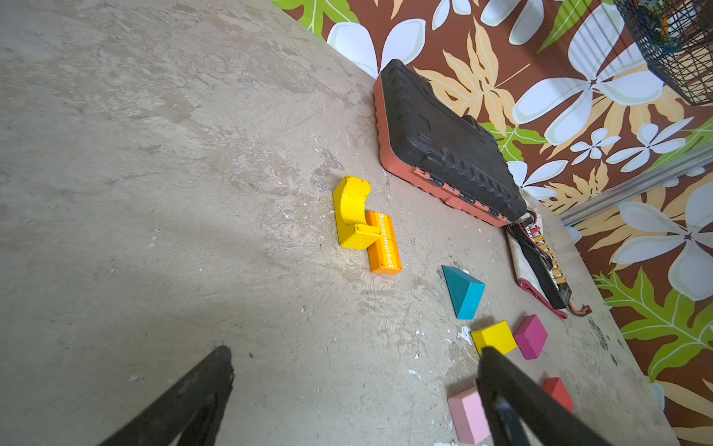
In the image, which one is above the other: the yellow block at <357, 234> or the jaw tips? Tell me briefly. The yellow block at <357, 234> appears above the jaw tips in the image.
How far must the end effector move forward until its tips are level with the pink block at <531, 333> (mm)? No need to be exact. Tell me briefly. Approx. 157 mm.
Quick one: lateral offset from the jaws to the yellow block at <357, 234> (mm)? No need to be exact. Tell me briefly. For the yellow block at <357, 234>: 5 mm right.
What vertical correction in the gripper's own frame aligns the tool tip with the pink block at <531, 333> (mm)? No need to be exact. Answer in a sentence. Go 172 mm down.
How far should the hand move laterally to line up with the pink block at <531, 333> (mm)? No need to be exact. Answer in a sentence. That's 225 mm right.
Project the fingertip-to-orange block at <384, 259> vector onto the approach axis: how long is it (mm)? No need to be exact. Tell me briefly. Something like 131 mm.
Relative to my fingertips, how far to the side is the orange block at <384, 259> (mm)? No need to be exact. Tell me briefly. From here, 30 mm right.
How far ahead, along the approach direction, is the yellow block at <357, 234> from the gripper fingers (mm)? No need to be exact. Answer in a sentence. The yellow block at <357, 234> is 124 mm ahead.
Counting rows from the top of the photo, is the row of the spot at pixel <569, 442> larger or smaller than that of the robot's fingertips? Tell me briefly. The row number is larger for the spot at pixel <569, 442>.
